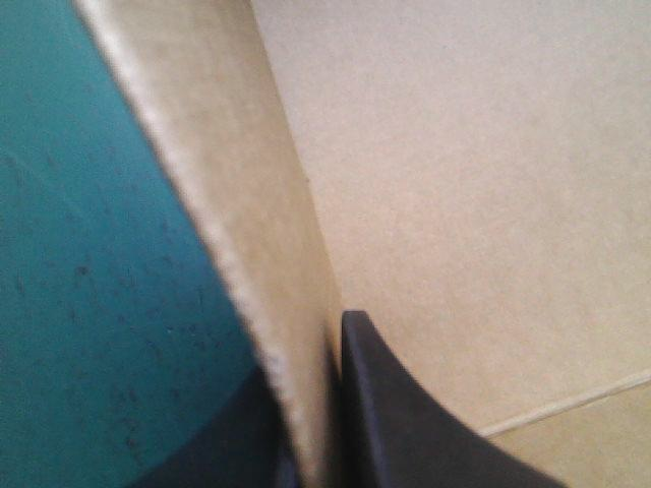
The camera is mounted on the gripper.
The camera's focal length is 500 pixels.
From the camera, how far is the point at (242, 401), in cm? 8.0 cm.
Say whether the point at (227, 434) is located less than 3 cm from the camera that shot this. No.
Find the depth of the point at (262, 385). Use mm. 85 mm.
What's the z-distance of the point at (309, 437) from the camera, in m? 0.076 m.
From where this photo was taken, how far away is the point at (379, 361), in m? 0.091 m.
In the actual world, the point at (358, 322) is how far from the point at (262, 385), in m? 0.030 m.
